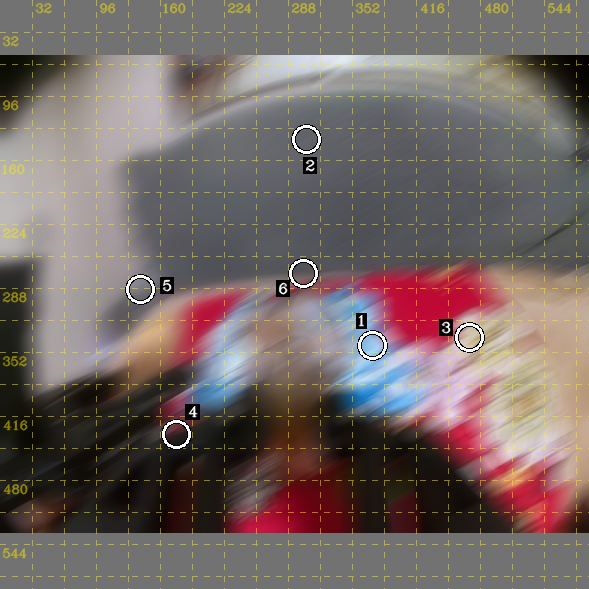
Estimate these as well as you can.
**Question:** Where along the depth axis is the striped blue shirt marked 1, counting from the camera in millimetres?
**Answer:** 325 mm

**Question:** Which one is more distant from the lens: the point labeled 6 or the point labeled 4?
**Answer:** the point labeled 6

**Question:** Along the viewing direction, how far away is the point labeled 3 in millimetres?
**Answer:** 297 mm

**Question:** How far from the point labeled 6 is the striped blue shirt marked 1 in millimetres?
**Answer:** 388 mm

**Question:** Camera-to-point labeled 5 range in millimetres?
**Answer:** 986 mm

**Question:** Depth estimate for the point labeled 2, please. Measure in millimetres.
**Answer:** 482 mm

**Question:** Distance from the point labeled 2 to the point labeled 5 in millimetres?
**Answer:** 1039 mm

